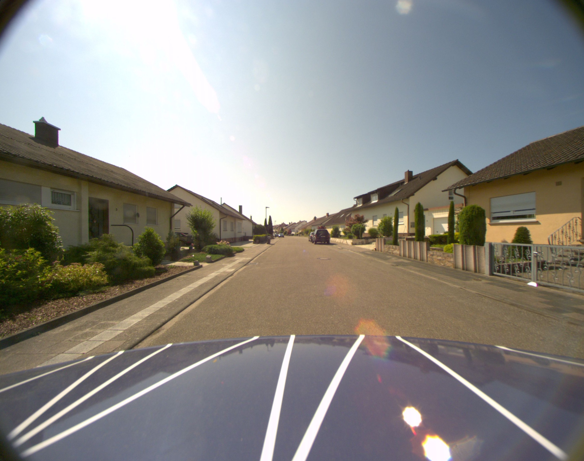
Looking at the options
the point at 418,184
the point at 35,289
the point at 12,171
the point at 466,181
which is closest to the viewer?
the point at 35,289

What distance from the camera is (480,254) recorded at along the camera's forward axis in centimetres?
676

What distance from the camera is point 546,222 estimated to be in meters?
8.57

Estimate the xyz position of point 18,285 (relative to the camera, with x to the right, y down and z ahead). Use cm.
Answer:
(-523, 100, 390)

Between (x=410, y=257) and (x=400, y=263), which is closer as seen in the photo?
(x=400, y=263)

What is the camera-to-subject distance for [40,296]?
4161 mm

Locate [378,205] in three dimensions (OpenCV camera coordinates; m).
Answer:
(11.22, -3.58, 27.03)

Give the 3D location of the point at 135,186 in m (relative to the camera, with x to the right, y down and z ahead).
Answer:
(-9.46, -2.80, 12.33)

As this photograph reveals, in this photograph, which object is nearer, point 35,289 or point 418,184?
point 35,289

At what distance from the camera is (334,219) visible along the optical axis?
2105 inches

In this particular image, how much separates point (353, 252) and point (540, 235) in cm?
885

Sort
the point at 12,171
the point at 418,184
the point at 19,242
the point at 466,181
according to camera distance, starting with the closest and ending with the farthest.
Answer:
the point at 19,242
the point at 12,171
the point at 466,181
the point at 418,184

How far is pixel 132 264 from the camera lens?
6.19m

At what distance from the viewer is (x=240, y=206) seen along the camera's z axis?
50.8 m

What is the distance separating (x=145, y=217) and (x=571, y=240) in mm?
20778

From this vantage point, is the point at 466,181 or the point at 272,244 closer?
the point at 466,181

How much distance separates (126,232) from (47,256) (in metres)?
7.21

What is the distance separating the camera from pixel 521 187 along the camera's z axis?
30.6 ft

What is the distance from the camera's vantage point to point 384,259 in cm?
1109

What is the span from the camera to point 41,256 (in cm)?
508

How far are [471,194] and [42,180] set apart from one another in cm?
1939

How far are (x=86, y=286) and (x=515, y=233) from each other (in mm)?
14612

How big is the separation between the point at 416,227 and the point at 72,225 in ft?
53.8
